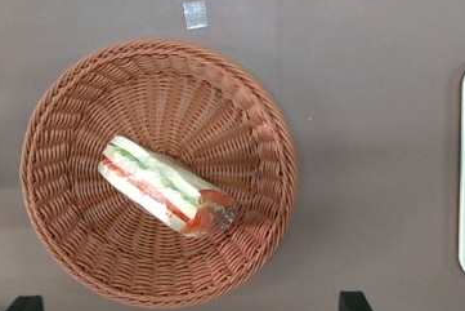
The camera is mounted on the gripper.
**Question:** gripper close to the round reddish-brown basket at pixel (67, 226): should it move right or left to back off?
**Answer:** right

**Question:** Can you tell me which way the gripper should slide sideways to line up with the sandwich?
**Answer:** left

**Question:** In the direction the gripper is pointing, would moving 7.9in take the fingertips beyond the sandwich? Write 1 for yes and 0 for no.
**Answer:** 0

